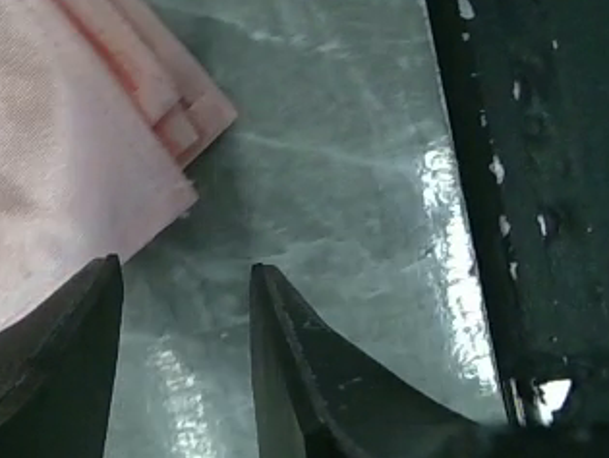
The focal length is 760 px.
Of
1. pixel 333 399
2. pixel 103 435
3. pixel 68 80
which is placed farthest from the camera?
pixel 68 80

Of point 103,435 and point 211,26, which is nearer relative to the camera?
point 103,435

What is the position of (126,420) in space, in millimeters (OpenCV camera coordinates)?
(-46, 49, 193)

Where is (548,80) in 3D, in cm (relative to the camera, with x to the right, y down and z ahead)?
(5.6, -3.5, 18.1)

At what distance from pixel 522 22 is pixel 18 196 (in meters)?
0.13

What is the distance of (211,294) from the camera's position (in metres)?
0.19

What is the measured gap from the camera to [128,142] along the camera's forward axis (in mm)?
179

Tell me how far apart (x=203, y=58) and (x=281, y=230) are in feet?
0.15

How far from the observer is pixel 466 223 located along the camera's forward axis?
0.19 meters

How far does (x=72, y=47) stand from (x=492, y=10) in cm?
9.9

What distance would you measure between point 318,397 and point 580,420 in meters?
0.13

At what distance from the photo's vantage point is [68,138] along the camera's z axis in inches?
6.98

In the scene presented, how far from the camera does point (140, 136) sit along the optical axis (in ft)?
0.58

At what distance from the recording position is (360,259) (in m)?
0.19

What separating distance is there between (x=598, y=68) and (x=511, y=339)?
0.07m

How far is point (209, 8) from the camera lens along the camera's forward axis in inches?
6.96

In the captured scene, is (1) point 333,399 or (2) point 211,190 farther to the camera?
(2) point 211,190

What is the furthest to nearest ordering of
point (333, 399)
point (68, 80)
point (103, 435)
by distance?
point (68, 80), point (103, 435), point (333, 399)

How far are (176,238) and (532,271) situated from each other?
8.6 centimetres

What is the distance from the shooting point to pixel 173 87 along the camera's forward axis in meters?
0.17

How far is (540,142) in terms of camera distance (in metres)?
0.18

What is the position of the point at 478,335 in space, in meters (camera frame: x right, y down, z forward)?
(0.042, 0.026, 0.192)
